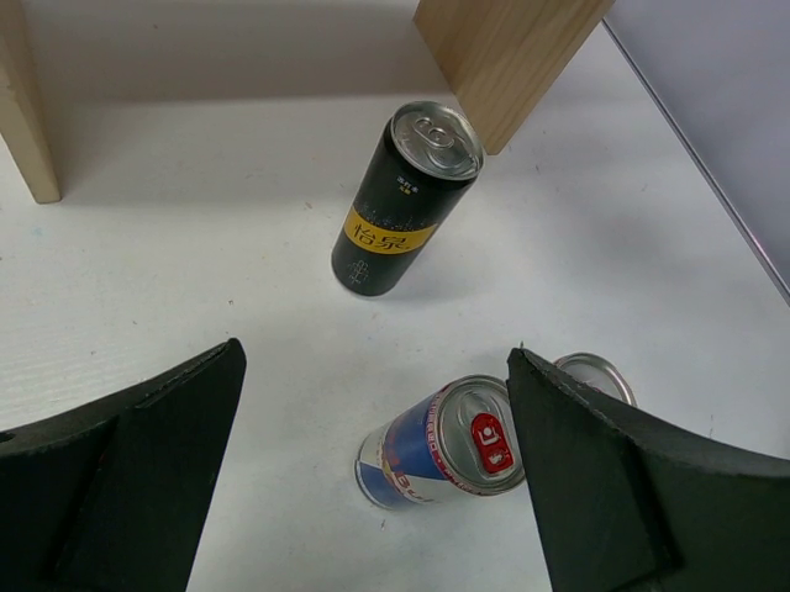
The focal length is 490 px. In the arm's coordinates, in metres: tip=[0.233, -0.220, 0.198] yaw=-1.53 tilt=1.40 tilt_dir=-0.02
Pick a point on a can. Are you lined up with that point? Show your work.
Can: at (426, 160)
Going straight down, the gripper lands at: (278, 461)
Offset right in the picture ≈ 0.035 m
Offset up in the picture ≈ 0.129 m
Picture right, in the arm's axes = (cos(yaw), sin(yaw)) = (cos(-1.53), sin(-1.53)) = (0.041, -0.999)
Picture up, in the arm's axes = (-sin(yaw), cos(yaw)) = (0.999, 0.041)
Move = offset right × picture right + offset up × picture up = 0.035 × (0.041, -0.999) + 0.129 × (0.999, 0.041) = (0.130, -0.030) m
Goal = tip + move = (0.233, -0.220) + (0.130, -0.030) = (0.363, -0.250) m
Length of the move = √(0.130² + (-0.030)²) = 0.133 m
Lined up (within 0.02 m)? 0.133 ≥ 0.02, so no
